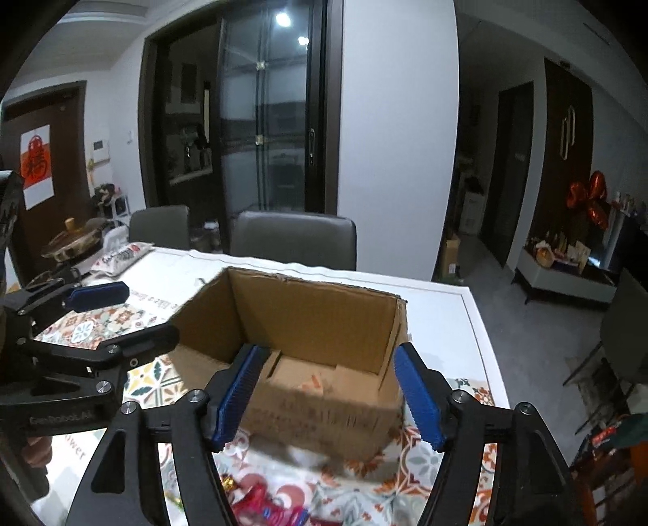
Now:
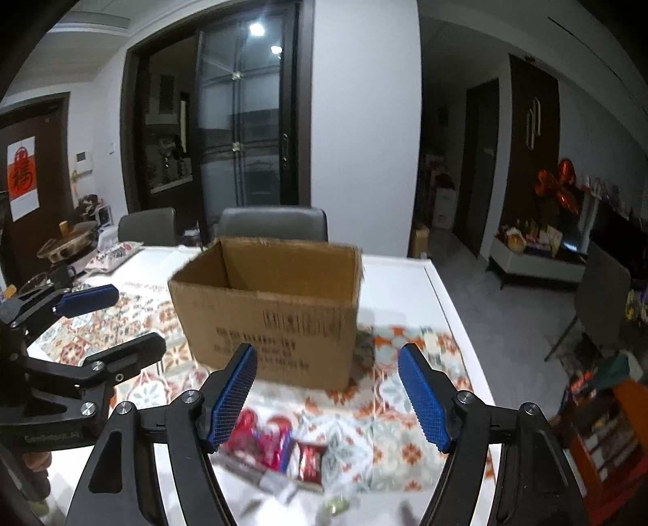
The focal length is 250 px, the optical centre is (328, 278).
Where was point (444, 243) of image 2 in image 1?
[471, 250]
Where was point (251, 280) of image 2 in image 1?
[265, 318]
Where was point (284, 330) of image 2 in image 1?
[305, 417]
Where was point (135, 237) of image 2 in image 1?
[145, 236]
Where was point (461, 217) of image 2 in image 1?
[489, 224]
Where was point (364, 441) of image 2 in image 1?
[382, 518]
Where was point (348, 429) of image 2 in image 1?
[366, 504]
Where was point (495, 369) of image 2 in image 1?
[514, 391]
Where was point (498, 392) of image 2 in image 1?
hidden
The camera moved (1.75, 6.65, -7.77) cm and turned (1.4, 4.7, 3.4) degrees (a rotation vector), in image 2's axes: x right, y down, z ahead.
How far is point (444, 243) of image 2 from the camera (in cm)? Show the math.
In image 1: (471, 250)
Lens distortion: too large to triangulate
Depth by eye ≈ 280.0 cm
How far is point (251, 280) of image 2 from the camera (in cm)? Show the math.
In image 1: (265, 318)
Lens distortion: small
With the camera's turn undone = (265, 318) rotated by (-1.4, -4.7, -3.4) degrees = (245, 330)
Shift in y = 330 - 280 = 50 px
Pixels from centre = 330 - 278 = 52 px
Depth = (focal length · move down - pixels from centre · move ahead) / shift = (250 · 6.65 - 52 · (-7.77)) / 50 = (1662.5 - (-404.04)) / 50 = 2066.54 / 50 = 41.3 cm
